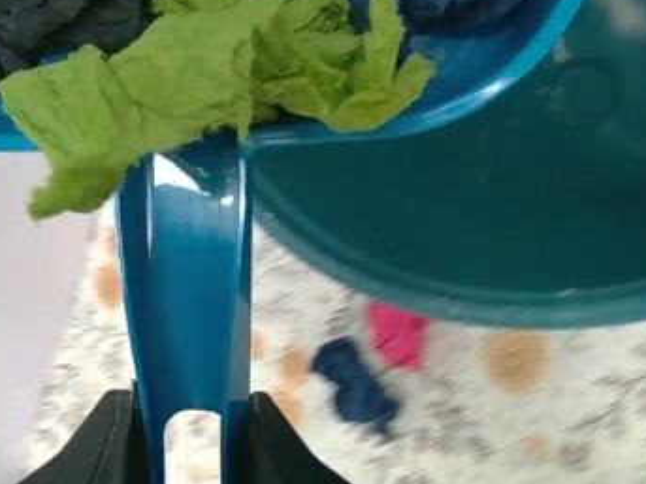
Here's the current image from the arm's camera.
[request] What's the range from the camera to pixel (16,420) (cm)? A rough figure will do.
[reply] about 73 centimetres
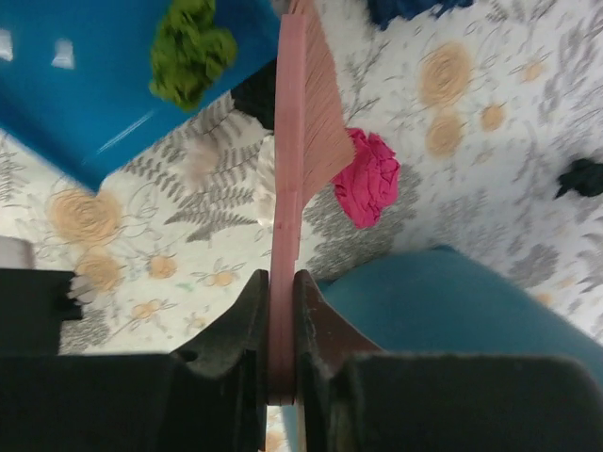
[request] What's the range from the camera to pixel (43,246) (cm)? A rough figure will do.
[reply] about 23 centimetres
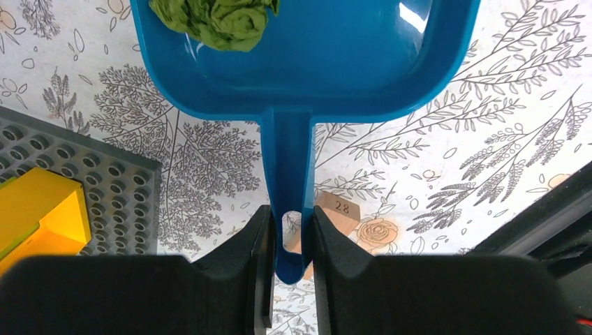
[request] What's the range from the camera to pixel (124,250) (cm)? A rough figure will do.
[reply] about 24 centimetres
